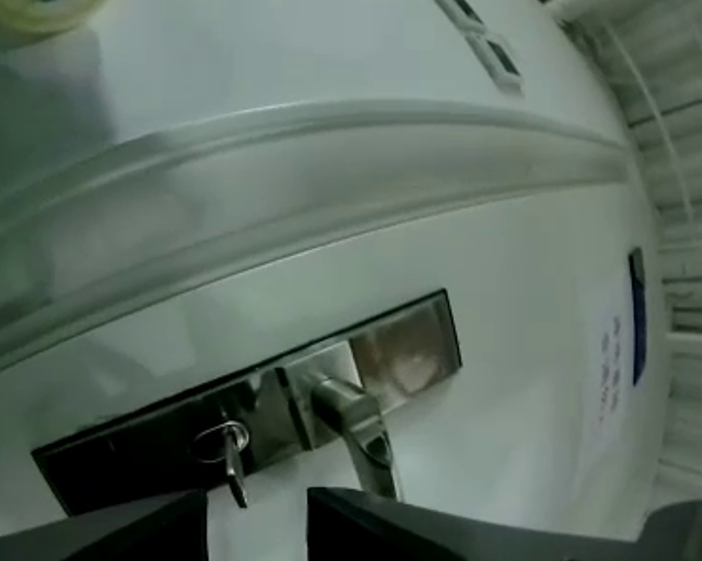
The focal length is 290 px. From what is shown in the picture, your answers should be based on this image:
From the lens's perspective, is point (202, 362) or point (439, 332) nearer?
point (202, 362)

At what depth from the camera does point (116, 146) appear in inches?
5.81

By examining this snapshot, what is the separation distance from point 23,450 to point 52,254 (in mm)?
133

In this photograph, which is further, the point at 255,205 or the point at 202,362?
the point at 255,205

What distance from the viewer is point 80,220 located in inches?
5.10

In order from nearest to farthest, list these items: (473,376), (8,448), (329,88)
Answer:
(8,448), (329,88), (473,376)

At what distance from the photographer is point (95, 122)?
0.148 metres

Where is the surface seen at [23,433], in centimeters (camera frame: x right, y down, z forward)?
(-19.6, 8.6, 8.3)

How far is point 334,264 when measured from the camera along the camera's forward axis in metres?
0.199

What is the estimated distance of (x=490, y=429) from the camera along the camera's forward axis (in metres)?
0.264

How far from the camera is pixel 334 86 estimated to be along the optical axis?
0.235 meters

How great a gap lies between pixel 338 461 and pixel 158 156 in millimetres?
248

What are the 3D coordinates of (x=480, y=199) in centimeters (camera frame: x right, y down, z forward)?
(12.6, -7.9, 28.8)

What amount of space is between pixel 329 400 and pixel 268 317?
64 millimetres

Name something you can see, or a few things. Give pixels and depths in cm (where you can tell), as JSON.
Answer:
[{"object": "dark steel lock plate", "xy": [122, 444], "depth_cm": 11.0}, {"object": "small silver metal key", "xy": [230, 459]}]

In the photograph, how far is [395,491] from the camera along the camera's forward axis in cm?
12.6

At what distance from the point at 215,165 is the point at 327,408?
17.0cm

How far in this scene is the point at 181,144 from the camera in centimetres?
16.7
